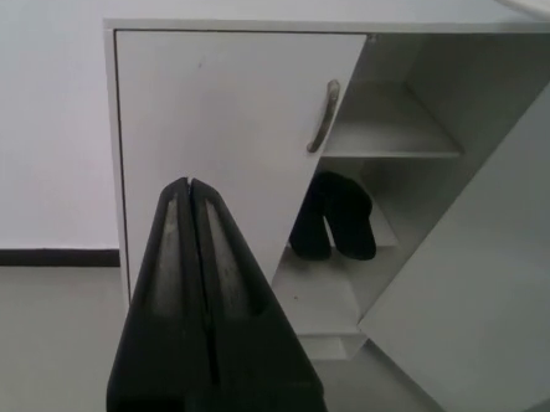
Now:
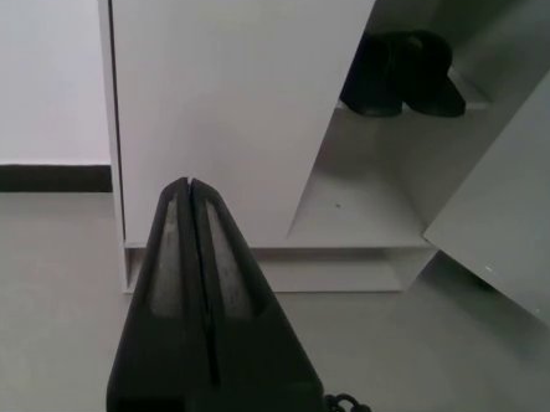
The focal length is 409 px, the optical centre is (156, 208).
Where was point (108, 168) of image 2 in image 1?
[116, 250]
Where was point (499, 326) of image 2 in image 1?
[416, 386]
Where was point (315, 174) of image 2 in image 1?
[280, 266]
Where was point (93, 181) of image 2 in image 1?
[104, 260]
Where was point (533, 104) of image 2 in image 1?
[414, 261]
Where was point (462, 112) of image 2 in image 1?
[372, 255]
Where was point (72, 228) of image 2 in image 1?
[89, 301]
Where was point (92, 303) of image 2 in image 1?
[106, 367]
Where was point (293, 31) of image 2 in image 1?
[247, 233]
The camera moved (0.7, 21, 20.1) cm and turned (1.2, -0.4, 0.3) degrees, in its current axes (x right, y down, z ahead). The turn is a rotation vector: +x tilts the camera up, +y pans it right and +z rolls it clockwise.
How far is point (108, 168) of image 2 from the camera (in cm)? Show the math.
Same point in image 1: (116, 250)
Lens distortion: small
Corrected for the turn = (116, 250) rotated by (-1.2, 0.4, -0.3) degrees = (119, 259)
Disparity in y = 259 - 168 = 91 px
Pixels from centre = 259 - 208 = 51 px
Depth = (focal length · move down - pixels from centre · move ahead) / disparity = (409 · 21 - 51 · 20.1) / 91 = (8589 - 1025.1) / 91 = 7563.9 / 91 = 83.1 cm
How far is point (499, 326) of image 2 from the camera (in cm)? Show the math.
Same point in image 1: (416, 386)
Lens distortion: small
Corrected for the turn = (416, 386) rotated by (-1.2, 0.4, -0.3) degrees = (423, 396)
Disparity in x = 423 - 499 = -76 px
Pixels from centre = 423 - 156 = 267 px
Depth = (focal length · move right - pixels from centre · move ahead) / disparity = (409 · 0.7 - 267 · 20.1) / (-76) = (286.3 - 5366.7) / (-76) = -5080.4 / (-76) = 66.8 cm
